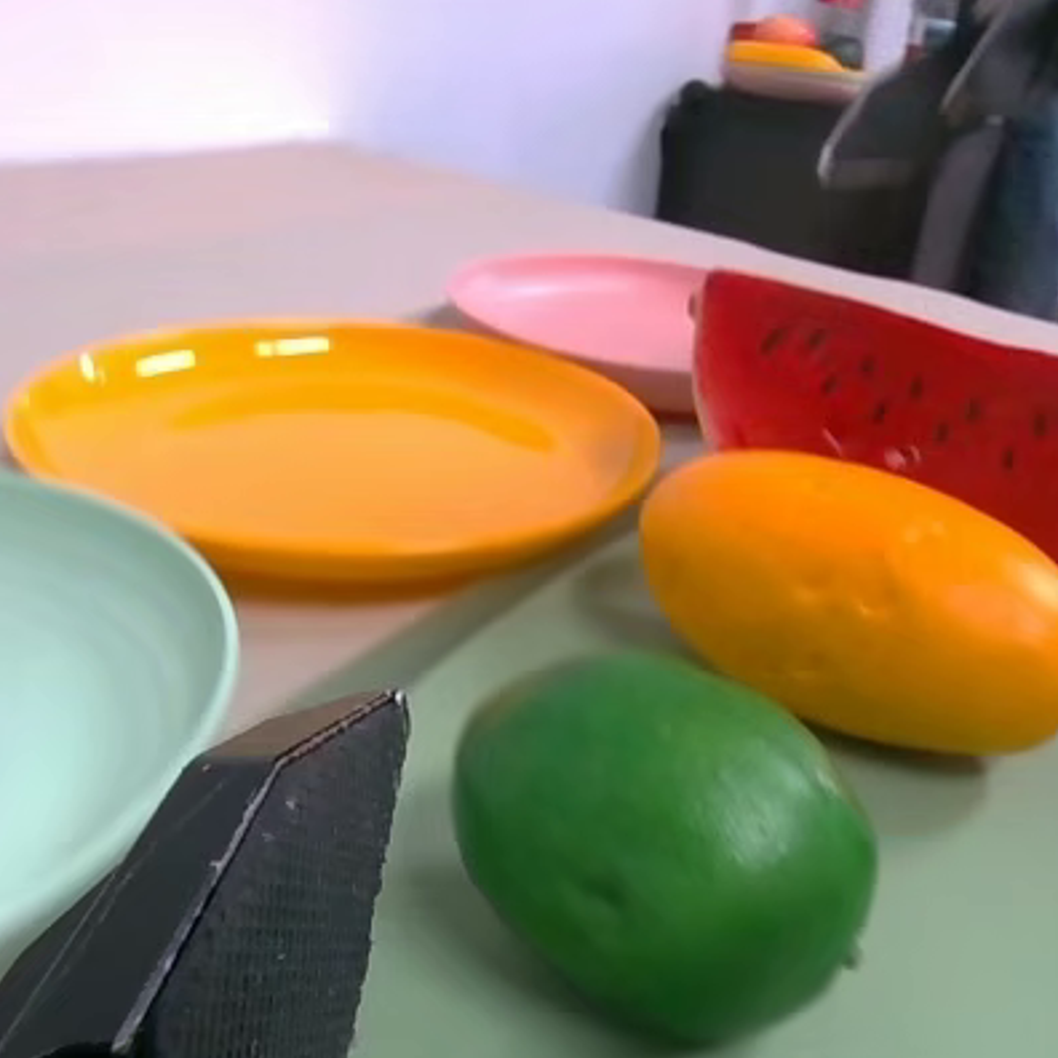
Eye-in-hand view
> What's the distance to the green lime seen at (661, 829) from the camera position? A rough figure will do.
0.15 m
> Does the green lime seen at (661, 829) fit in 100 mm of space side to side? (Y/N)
Y
